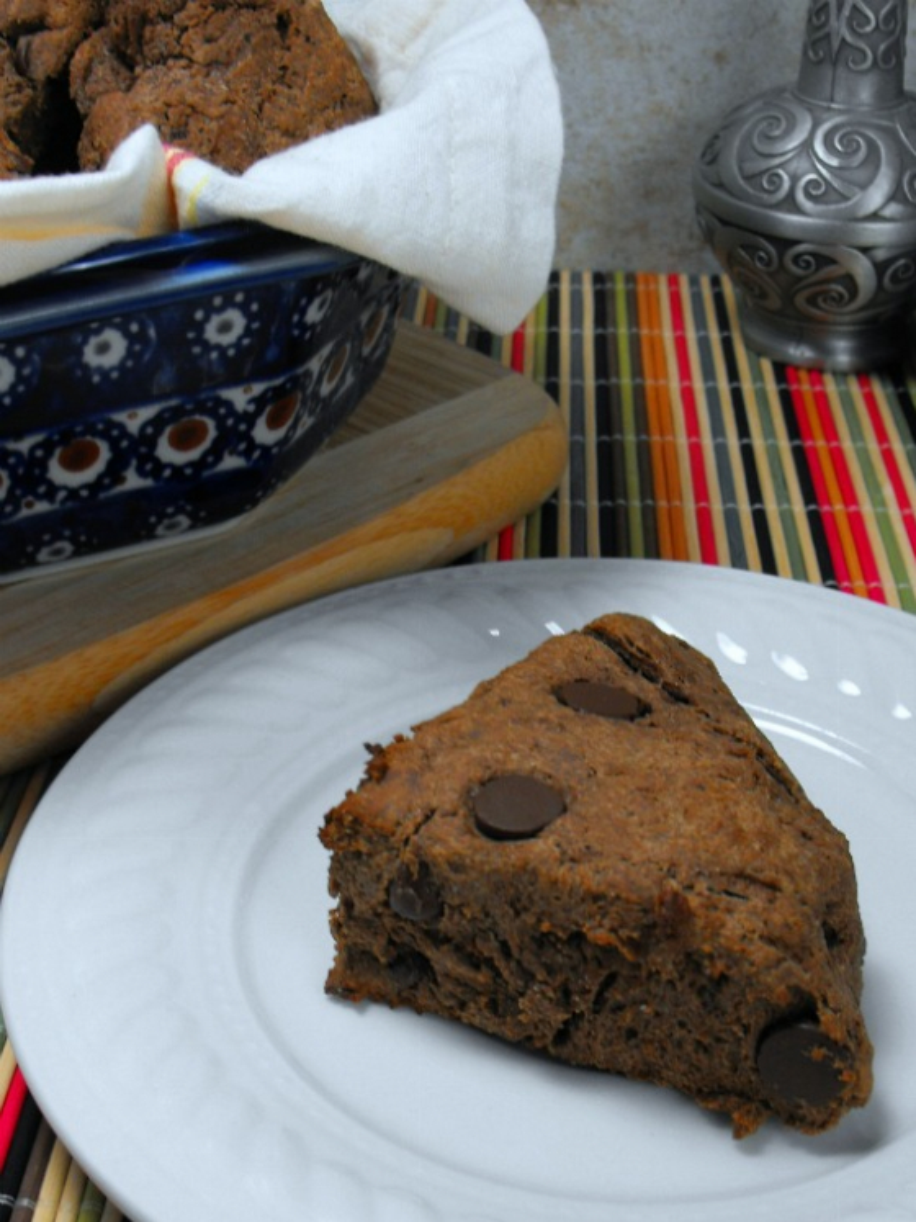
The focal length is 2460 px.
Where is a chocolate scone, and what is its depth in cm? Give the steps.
Pixel: (610, 880)
Endpoints: (375, 753), (871, 1047)
Size in the image = sqrt((871 - 375)**2 + (1047 - 753)**2) = 577 px
True size ~ 8.3 cm
Depth = focal length * true size / size in the image = 2460 * 8.3 / 577 = 35.4 cm
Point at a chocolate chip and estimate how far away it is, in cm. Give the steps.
Pixel: (516, 807)
Endpoints: (475, 810), (565, 804)
Size in the image = sqrt((565 - 475)**2 + (810 - 804)**2) = 90 px
True size ~ 1.3 cm
Depth = focal length * true size / size in the image = 2460 * 1.3 / 90 = 35.5 cm
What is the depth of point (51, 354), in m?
0.391
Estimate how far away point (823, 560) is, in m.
0.508
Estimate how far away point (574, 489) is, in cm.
52.9
